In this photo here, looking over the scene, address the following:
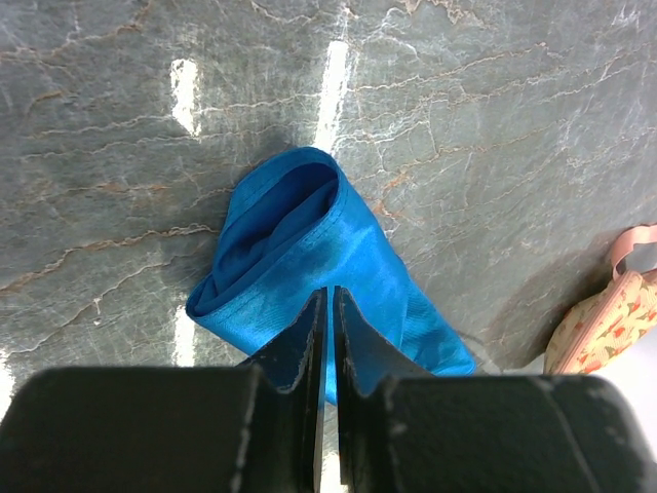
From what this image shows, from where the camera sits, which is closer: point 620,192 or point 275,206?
point 275,206

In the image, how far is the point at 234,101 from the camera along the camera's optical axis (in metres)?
0.124

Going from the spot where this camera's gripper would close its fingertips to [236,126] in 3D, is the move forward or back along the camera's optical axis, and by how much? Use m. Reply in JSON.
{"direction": "back", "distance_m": 0.020}

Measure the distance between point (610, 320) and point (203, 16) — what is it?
0.464 metres

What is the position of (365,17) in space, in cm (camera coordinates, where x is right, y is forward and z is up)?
(1.1, 13.4, 7.7)

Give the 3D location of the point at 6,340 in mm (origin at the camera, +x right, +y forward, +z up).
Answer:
(-101, 123, -29)

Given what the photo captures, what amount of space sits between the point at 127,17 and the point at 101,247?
66 millimetres

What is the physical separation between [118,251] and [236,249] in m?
0.038

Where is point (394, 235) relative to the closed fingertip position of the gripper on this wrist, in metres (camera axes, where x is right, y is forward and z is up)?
(0.032, 0.055, 0.025)

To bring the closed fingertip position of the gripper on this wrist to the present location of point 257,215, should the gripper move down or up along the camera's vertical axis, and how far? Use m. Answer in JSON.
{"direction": "up", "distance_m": 0.030}

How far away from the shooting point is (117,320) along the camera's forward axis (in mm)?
141

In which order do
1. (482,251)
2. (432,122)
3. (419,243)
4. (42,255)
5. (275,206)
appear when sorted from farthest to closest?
(482,251) → (419,243) → (432,122) → (275,206) → (42,255)

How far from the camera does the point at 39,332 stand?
0.127m

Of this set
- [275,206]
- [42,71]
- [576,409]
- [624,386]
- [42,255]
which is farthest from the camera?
[624,386]

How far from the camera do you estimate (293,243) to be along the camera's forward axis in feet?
0.449

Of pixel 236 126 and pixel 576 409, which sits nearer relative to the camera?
pixel 576 409

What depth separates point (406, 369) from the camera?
8.0 cm

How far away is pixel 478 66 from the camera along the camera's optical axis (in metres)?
0.175

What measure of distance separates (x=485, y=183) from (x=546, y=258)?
0.156 metres

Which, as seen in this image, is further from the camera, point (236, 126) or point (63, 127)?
point (236, 126)

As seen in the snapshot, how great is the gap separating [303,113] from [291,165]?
0.74 inches

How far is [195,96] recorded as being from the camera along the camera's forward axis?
117 millimetres

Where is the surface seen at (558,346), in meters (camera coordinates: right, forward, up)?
(0.245, 0.436, -0.108)

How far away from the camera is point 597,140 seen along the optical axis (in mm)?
280

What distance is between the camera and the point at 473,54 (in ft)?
0.559

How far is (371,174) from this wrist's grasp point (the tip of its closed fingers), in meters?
0.058

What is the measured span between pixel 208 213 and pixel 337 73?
0.066 m
